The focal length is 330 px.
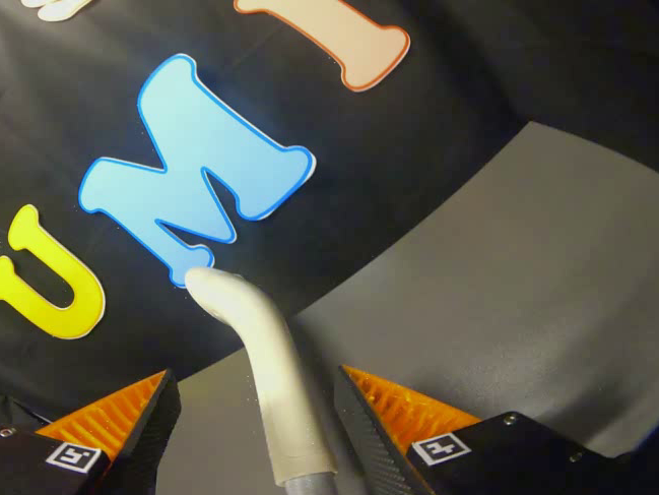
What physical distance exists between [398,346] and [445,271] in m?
0.07

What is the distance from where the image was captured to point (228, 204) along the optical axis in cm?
50.3

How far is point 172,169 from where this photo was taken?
466 millimetres

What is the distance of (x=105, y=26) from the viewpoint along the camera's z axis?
347 millimetres

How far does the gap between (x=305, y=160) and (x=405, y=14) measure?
37.3 cm

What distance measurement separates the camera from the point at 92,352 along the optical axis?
1.822 feet

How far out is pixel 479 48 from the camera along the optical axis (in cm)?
47.8

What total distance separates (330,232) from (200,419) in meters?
0.38

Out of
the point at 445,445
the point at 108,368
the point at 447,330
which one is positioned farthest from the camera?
the point at 108,368

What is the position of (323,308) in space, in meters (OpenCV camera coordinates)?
(-0.004, 0.067, 0.317)

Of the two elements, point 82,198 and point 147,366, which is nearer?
point 82,198

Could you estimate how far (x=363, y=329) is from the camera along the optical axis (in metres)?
0.27

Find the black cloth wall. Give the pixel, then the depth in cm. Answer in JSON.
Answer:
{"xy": [403, 189], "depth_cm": 55.4}

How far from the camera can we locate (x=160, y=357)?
589 millimetres

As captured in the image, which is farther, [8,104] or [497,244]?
[8,104]

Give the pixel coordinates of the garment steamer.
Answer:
(268, 362)

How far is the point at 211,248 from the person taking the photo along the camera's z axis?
524 mm

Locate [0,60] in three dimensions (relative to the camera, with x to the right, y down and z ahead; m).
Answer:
(-0.617, -0.436, 0.297)

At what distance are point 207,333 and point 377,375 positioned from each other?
459 millimetres
